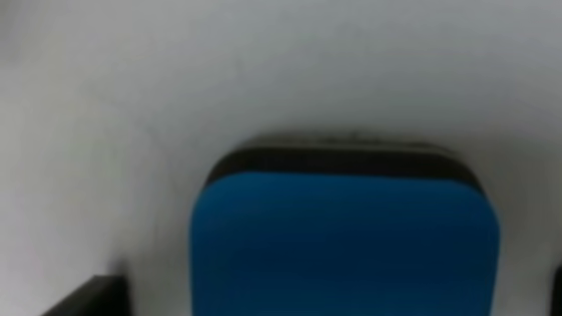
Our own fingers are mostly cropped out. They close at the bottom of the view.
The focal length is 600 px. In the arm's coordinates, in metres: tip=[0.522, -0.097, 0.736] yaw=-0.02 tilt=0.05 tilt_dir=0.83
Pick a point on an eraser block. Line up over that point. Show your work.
Eraser block: pixel (346, 277)
Going straight down, the gripper lands at: (343, 305)
Error right in the image ≈ -0.001 m
Error up in the image ≈ 0.016 m
Image right, in the arm's axes = (cos(yaw), sin(yaw)) = (cos(-0.02), sin(-0.02)) = (1.000, -0.020)
Image up, in the arm's axes = (-sin(yaw), cos(yaw)) = (0.020, 1.000)
Move = error right * image right + error up * image up = -0.001 * (1.000, -0.020) + 0.016 * (0.020, 1.000) = (-0.001, 0.016) m
New position = tip + move = (0.522, -0.097) + (-0.001, 0.016) = (0.521, -0.081) m
Distance to move = sqrt((-0.001)^2 + 0.016^2) = 0.016 m
Lined up before moving (within 0.02 m)? 0.016 < 0.02, so yes
